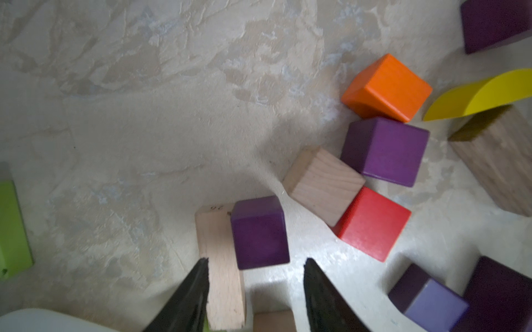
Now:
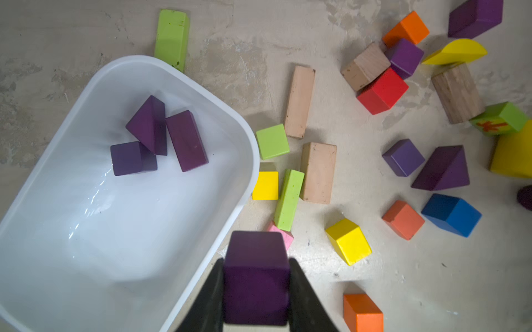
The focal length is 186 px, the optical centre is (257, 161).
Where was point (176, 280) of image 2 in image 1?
out of view
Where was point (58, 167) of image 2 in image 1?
out of view
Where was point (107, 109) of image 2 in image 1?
out of view
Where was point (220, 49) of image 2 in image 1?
[75, 207]
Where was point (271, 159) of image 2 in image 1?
out of view
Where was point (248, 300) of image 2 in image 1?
moved
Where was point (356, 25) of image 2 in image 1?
[288, 90]
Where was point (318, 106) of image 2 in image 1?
hidden
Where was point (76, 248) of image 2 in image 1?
out of view
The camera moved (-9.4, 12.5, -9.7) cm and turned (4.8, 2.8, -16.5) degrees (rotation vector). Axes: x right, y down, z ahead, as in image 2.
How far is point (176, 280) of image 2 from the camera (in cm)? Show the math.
Same point in image 1: out of view, so can't triangulate
Estimated depth ~ 21.4 cm
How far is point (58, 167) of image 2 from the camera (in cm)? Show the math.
Same point in image 1: out of view, so can't triangulate
Estimated depth ~ 16.4 cm
